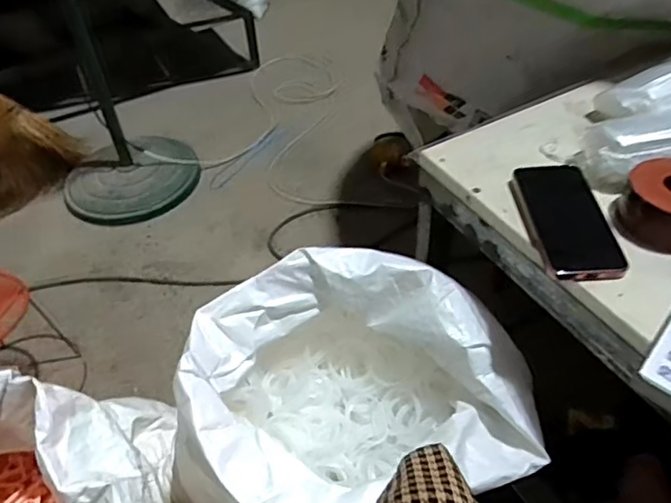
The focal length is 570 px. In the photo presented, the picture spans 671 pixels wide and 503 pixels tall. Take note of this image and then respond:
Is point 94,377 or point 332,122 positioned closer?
point 94,377

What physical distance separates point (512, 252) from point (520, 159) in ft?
0.439

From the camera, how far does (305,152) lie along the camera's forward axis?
5.609ft

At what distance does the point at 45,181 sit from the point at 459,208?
1.430 metres

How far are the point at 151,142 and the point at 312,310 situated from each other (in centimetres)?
114.7

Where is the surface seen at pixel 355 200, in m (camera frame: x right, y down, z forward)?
(0.055, -0.138, 1.542)

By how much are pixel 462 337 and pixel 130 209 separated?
114.4 centimetres

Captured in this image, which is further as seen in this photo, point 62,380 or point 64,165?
point 64,165

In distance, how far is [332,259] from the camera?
70.1cm

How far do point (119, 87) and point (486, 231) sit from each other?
69.63 inches

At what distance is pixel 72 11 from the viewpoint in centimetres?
133.3

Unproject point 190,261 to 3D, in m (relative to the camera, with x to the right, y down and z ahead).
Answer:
(-0.376, 0.025, 1.448)

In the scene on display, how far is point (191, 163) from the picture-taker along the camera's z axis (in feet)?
5.611

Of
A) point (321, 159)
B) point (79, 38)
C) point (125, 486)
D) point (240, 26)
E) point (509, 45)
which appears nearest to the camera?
point (125, 486)

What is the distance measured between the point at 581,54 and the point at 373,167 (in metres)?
0.789

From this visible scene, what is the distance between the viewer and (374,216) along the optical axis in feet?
4.874

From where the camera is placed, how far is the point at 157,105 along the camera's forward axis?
6.572ft

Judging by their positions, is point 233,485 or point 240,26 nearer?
point 233,485

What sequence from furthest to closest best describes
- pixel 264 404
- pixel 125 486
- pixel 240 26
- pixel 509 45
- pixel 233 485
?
1. pixel 240 26
2. pixel 509 45
3. pixel 264 404
4. pixel 125 486
5. pixel 233 485

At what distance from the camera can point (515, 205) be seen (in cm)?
65.3

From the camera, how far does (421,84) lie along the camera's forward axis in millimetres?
1098

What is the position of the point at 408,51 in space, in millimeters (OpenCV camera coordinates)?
(142, -387, 1104)

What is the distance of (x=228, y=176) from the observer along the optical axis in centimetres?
165.3
